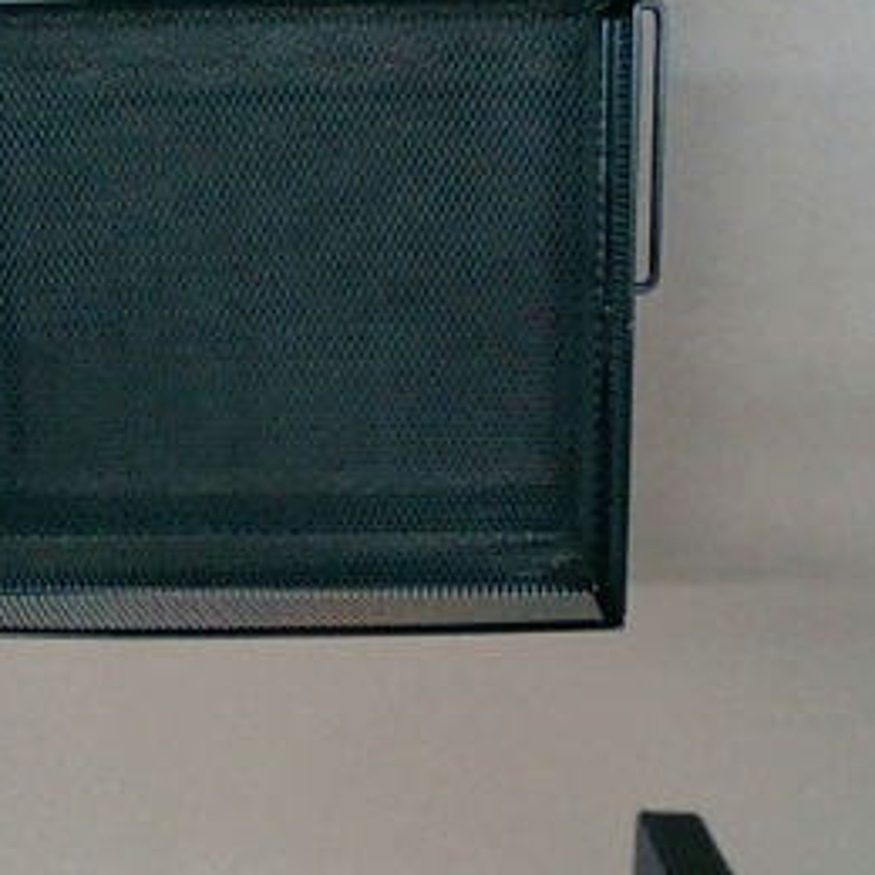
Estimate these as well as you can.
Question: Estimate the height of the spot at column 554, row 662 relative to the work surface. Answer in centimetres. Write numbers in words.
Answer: Zero centimetres.

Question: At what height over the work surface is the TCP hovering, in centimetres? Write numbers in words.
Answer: Forty centimetres.

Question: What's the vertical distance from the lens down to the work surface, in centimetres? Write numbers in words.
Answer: Fifty-five centimetres.

